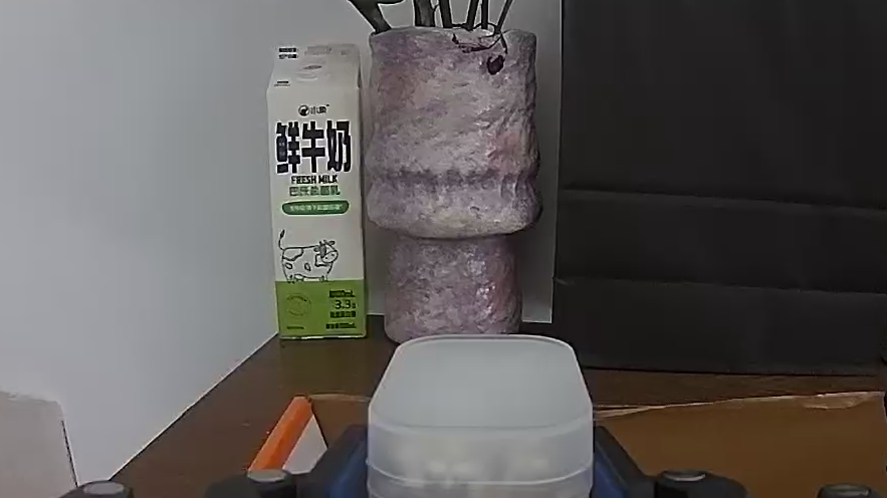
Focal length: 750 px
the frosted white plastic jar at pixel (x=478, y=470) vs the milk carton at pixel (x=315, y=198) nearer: frosted white plastic jar
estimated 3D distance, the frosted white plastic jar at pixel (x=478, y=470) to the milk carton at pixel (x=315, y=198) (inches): 19.2
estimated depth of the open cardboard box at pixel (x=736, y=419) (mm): 318
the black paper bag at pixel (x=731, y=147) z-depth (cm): 50.8
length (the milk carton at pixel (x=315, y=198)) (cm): 23.8
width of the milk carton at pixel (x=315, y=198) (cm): 7.2
